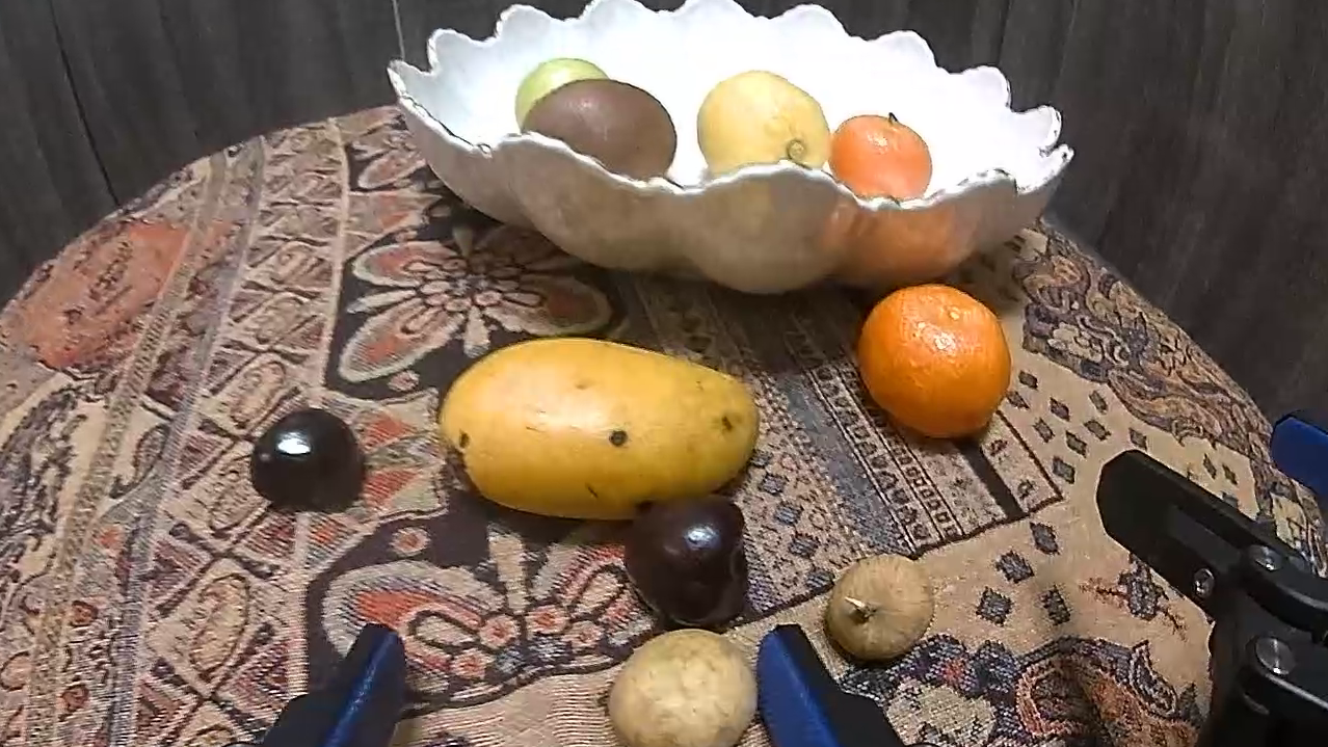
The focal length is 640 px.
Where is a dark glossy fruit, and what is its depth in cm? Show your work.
Position in the image: (687, 558)
Edges: (625, 568), (745, 558)
Apparent span = sqrt((745 - 625)**2 + (568 - 558)**2) = 120 px
True span ~ 2.4 cm
Depth = focal length * true span / apparent span = 640 * 2.4 / 120 = 12.8 cm
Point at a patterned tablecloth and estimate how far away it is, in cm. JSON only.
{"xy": [173, 594], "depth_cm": 13.9}
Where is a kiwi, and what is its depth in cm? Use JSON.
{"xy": [601, 125], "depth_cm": 20.5}
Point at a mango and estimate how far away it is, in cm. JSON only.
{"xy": [599, 428], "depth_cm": 12.9}
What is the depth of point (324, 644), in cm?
13.2
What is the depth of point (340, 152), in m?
0.317
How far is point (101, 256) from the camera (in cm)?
27.1
